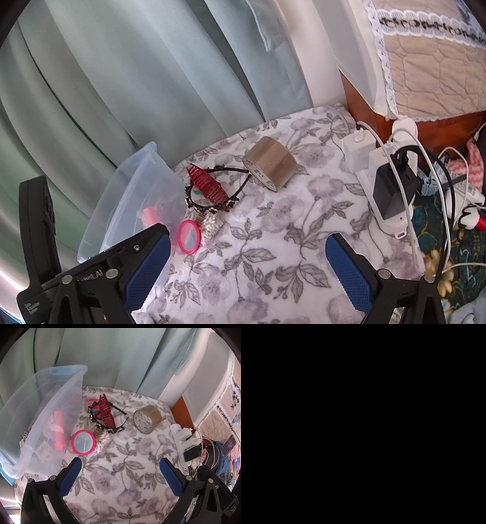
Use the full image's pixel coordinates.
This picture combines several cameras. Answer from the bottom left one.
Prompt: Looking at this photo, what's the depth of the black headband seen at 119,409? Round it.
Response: The camera is 33 cm from the black headband seen at 119,409.

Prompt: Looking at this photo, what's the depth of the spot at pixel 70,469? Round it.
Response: The camera is 8 cm from the spot at pixel 70,469.

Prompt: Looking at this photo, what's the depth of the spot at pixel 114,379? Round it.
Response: The camera is 40 cm from the spot at pixel 114,379.

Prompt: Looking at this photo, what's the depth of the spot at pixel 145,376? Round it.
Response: The camera is 36 cm from the spot at pixel 145,376.

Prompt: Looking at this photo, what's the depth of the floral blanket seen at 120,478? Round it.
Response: The camera is 21 cm from the floral blanket seen at 120,478.

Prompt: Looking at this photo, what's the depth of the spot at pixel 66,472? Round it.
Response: The camera is 7 cm from the spot at pixel 66,472.

